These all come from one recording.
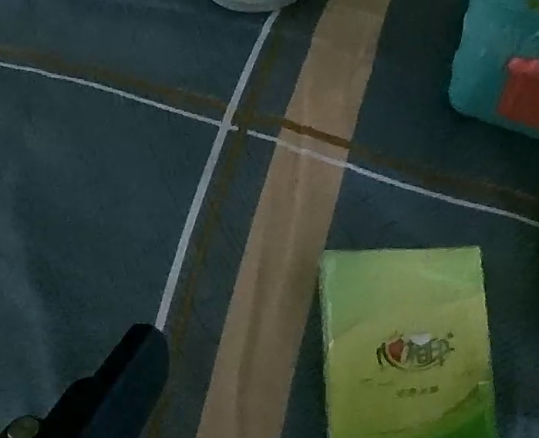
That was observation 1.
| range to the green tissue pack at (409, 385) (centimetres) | 11.7 |
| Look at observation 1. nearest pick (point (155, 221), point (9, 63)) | point (155, 221) |
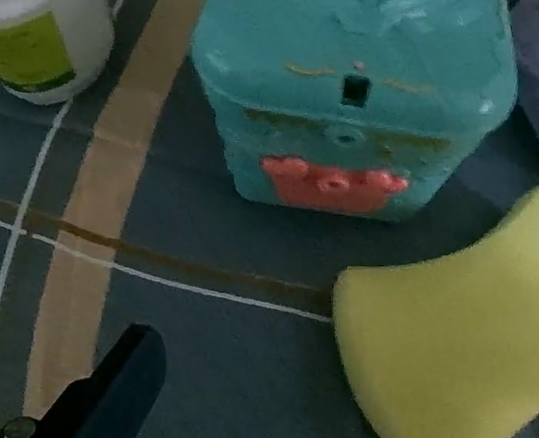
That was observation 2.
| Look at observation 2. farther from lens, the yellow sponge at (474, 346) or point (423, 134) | yellow sponge at (474, 346) |
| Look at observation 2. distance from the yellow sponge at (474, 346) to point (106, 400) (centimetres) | 10.1 |
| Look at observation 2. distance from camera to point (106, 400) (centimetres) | 8.3 |
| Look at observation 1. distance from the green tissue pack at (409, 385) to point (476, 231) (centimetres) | 6.3 |
